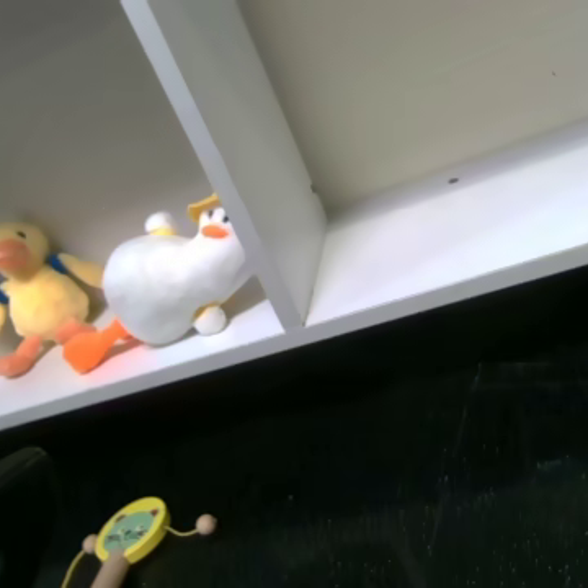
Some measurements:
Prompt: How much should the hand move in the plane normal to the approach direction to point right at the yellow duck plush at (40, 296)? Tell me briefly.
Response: Go 23.4 cm to the left and 13.4 cm down.

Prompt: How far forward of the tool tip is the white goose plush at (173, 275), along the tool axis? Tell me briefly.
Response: Still 23.9 cm.

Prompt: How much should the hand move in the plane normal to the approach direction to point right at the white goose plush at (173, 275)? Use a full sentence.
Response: It's 9.3 cm to the left and 7.3 cm down in the gripper's frame.

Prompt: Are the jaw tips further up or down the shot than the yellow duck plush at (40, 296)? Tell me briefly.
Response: In the shot, the jaw tips appear further down.

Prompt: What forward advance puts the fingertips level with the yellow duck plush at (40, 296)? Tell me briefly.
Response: Approx. 32.1 cm.

